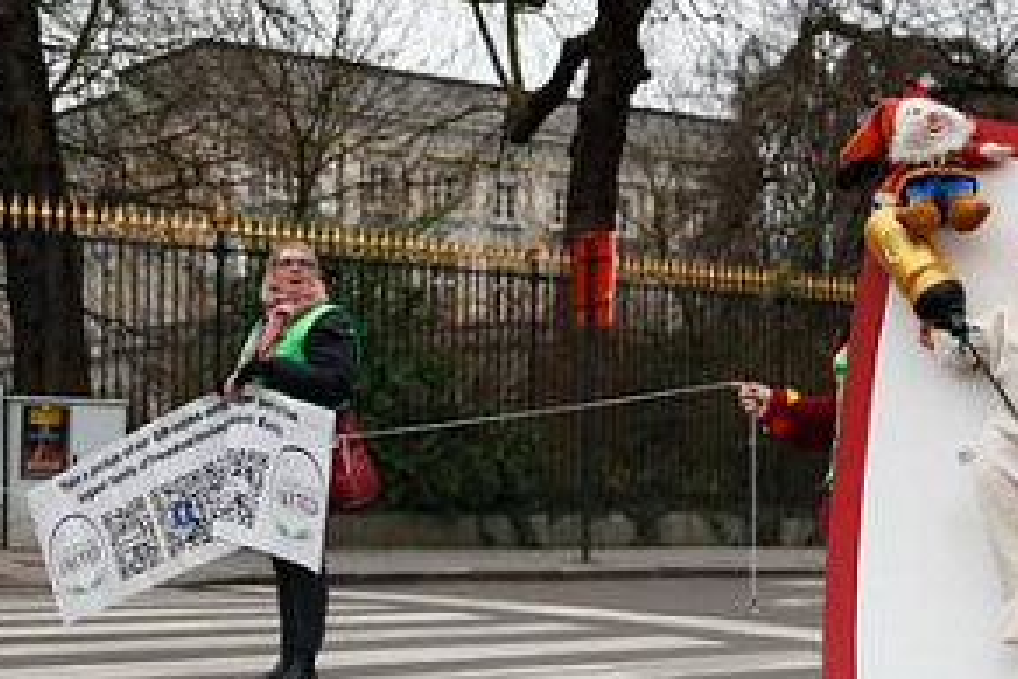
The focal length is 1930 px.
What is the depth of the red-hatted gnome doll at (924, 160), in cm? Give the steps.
Edge pixels: (858, 121), (988, 211)
Real size: about 28.2 cm
Size in the image = sqrt((988 - 858)^2 + (211 - 121)^2) = 158 px
Distance = focal length * real size / size in the image = 1930 * 28.2 / 158 = 344.5 cm
